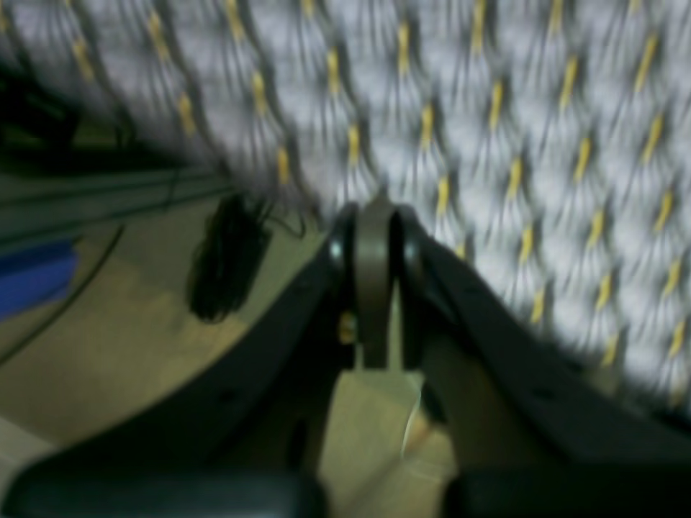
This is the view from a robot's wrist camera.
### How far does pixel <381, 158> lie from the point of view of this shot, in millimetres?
About 144 millimetres.

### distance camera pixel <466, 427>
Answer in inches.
Roughly 2.9 inches.

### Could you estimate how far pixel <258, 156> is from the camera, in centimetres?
Pixel <258, 156> sits about 14.9 centimetres away.

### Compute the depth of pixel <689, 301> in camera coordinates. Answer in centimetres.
Pixel <689, 301> sits about 14.6 centimetres away.

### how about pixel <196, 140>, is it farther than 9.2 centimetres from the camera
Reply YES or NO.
YES

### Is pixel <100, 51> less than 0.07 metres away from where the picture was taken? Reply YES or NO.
NO

